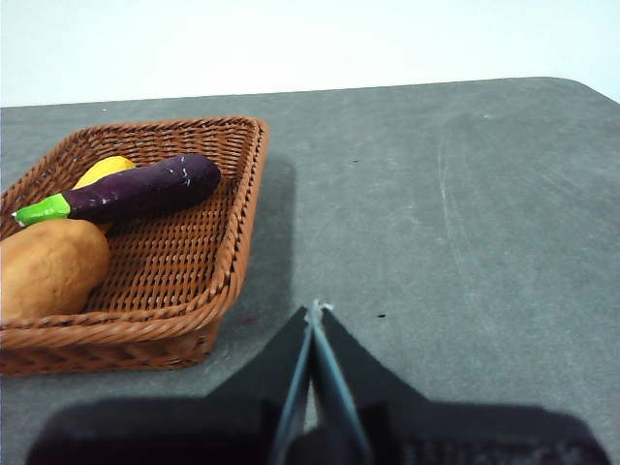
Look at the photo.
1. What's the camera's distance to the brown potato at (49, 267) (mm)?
258 mm
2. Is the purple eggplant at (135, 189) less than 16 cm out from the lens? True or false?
false
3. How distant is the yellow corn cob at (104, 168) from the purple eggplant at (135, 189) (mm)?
60 mm
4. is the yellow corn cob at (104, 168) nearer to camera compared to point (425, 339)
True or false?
false
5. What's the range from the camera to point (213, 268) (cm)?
33.0 cm
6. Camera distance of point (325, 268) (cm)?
33.9 cm
